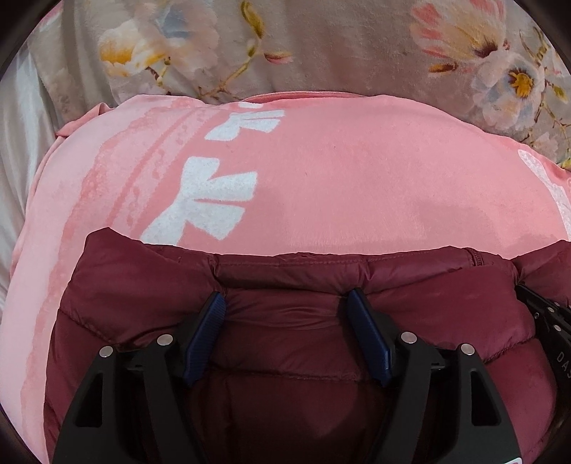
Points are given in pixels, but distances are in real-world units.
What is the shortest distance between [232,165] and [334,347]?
0.632 feet

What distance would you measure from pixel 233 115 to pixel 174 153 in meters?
0.113

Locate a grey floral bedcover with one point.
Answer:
(321, 46)

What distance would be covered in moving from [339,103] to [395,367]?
33.5cm

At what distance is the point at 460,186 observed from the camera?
17.7 cm

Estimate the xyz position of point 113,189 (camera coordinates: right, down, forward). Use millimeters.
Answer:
(-191, -55, 184)

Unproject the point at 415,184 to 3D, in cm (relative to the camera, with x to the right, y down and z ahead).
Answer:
(12.7, -5.4, 18.6)

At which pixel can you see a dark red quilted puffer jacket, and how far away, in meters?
(293, 336), 0.106 meters

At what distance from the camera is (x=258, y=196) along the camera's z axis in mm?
194

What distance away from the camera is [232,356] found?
101mm

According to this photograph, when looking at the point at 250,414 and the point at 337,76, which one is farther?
the point at 337,76

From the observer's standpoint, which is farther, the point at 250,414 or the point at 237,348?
the point at 237,348

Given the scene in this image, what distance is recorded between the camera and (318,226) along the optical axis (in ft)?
0.570

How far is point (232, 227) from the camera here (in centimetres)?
17.7

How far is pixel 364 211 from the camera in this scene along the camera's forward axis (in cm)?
17.8

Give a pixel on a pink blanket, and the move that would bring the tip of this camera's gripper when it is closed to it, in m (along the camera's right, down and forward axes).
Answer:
(339, 186), offset (0.048, -0.083, 0.064)

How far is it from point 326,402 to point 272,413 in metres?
0.025

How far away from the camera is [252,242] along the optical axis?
0.168m

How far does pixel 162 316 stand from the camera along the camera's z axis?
0.105 meters

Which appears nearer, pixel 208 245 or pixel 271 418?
pixel 271 418
